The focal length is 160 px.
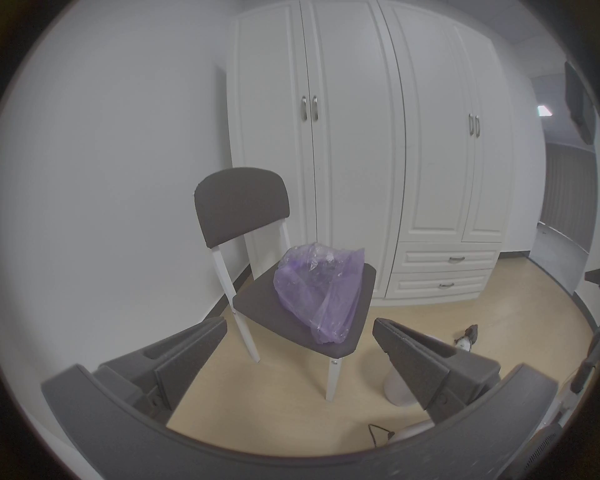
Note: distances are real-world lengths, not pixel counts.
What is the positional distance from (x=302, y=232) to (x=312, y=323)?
21.14 inches

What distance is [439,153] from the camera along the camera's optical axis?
0.520m

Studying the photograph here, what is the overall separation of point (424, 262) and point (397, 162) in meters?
0.534

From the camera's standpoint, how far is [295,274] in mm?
431

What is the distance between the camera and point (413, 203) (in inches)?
25.00

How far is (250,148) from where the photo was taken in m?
0.670

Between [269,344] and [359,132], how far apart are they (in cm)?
107.1

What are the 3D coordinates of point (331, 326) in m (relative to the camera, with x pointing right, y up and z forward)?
(0.058, -0.162, 0.282)

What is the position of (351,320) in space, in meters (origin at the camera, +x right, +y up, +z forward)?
(0.113, -0.175, 0.324)

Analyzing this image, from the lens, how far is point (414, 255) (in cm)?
72.7

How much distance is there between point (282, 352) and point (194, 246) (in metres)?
0.697

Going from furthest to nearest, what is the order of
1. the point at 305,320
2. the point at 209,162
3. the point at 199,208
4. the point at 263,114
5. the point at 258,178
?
1. the point at 209,162
2. the point at 263,114
3. the point at 258,178
4. the point at 199,208
5. the point at 305,320

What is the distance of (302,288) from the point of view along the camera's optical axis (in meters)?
0.393

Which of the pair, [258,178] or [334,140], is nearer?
[258,178]

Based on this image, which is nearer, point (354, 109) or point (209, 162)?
point (354, 109)

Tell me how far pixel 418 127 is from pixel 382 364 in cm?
105.0

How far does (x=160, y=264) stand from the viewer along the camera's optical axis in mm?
549

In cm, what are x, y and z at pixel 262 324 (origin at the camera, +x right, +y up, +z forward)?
(-9.9, -21.6, 38.4)

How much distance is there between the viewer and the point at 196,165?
27.94 inches

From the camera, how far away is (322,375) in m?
0.571

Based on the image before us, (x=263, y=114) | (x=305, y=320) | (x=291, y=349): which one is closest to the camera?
(x=305, y=320)

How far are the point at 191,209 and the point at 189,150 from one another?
302 mm

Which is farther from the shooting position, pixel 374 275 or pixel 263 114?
pixel 263 114
